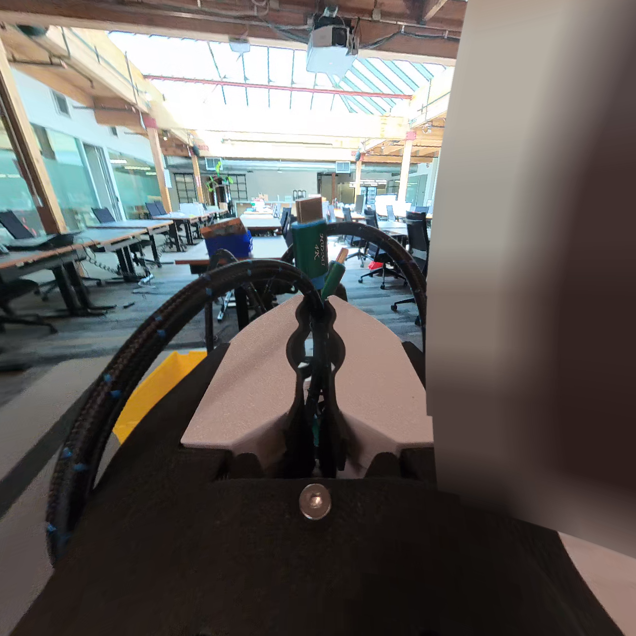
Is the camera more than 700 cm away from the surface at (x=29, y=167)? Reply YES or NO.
NO
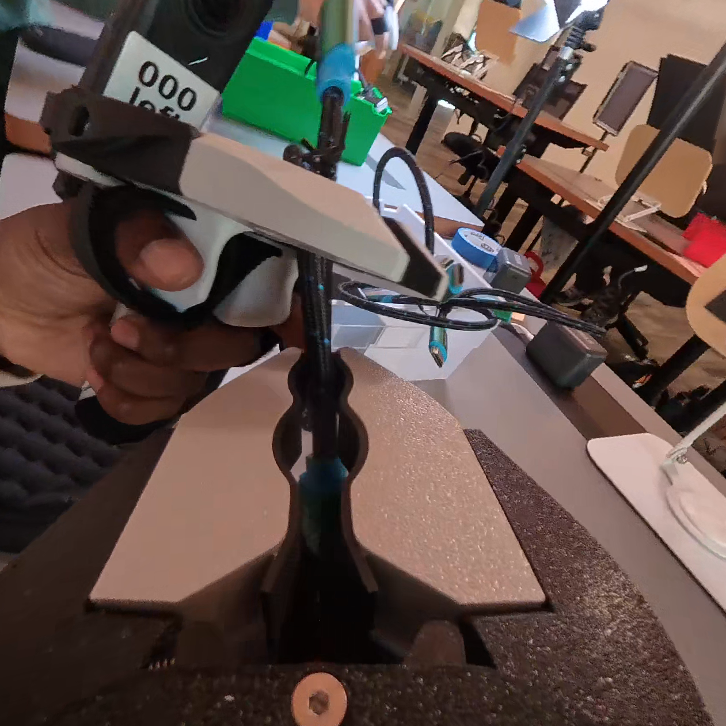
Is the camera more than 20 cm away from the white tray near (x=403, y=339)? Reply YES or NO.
YES
